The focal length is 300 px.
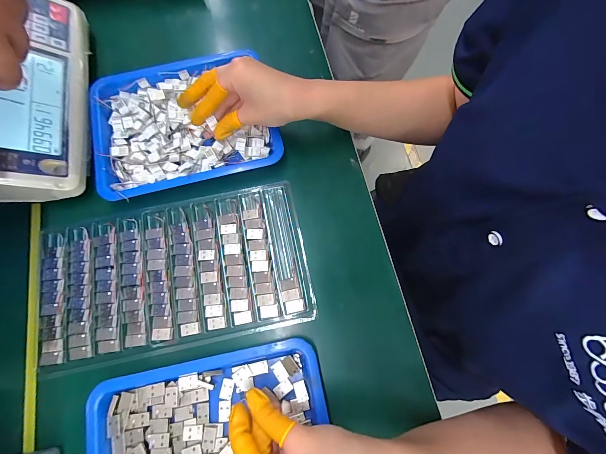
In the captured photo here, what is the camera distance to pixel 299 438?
21.9cm

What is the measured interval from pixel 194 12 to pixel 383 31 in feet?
1.03

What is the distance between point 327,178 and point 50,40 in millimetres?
382

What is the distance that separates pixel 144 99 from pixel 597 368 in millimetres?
486

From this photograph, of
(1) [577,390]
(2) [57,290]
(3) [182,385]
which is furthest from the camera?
(2) [57,290]

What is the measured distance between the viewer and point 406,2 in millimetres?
471

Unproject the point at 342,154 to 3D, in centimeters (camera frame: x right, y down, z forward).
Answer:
(5.1, -9.3, 37.9)

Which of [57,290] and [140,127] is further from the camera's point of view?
[140,127]

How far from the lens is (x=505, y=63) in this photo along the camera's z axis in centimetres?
21.9

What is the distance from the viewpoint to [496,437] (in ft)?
0.82

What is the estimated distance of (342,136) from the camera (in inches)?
15.04

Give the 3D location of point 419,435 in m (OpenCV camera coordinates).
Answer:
(0.094, 0.168, 0.238)

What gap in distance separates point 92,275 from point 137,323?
7.5 centimetres

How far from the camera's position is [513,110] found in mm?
197

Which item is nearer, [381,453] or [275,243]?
[381,453]

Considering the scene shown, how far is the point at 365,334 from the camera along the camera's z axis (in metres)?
0.33

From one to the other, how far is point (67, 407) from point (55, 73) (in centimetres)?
38.0

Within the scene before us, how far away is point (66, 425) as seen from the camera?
0.967ft

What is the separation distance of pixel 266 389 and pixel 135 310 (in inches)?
6.34

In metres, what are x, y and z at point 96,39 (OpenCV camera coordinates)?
(-0.324, -0.295, 0.463)

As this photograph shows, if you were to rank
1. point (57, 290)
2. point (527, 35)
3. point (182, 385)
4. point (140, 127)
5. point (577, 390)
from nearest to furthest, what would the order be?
point (577, 390)
point (527, 35)
point (182, 385)
point (57, 290)
point (140, 127)

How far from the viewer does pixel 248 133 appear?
0.37 metres
